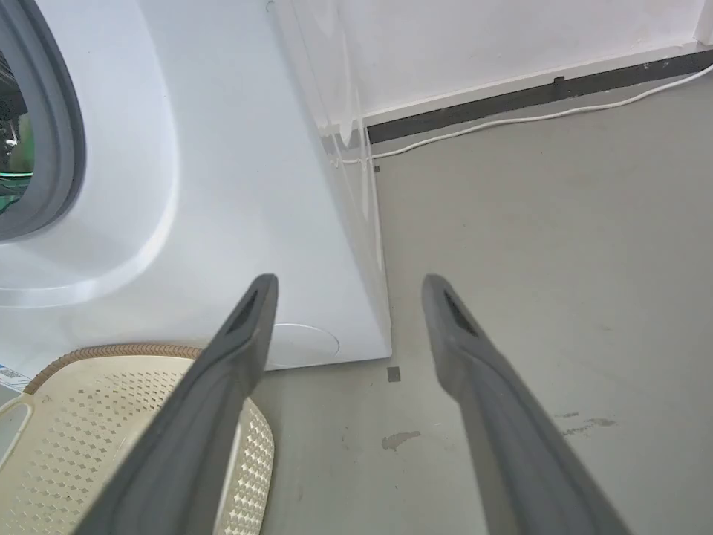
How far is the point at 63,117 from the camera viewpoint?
0.738ft

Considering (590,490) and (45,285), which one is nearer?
(590,490)

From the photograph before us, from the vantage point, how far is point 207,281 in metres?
0.330

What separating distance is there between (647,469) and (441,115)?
67.9cm

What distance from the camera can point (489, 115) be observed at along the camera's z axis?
2.534 ft

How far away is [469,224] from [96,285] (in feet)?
1.734

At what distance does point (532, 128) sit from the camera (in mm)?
729

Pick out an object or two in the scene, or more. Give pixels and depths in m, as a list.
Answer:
- washing machine (223,186): 0.249 m

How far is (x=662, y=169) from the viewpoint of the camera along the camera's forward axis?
23.18 inches

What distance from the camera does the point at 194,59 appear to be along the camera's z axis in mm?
185

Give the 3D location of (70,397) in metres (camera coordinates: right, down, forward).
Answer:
(-0.363, 0.165, 0.437)

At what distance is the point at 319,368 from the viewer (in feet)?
1.682

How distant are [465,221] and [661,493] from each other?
1.372ft

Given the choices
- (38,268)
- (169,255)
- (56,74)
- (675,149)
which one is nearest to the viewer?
(56,74)

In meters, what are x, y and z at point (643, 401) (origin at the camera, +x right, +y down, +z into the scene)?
(0.312, 0.146, 0.401)

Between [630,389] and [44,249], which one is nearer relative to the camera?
[44,249]

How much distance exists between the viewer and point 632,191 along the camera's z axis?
22.72 inches

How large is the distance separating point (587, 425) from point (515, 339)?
0.120 m
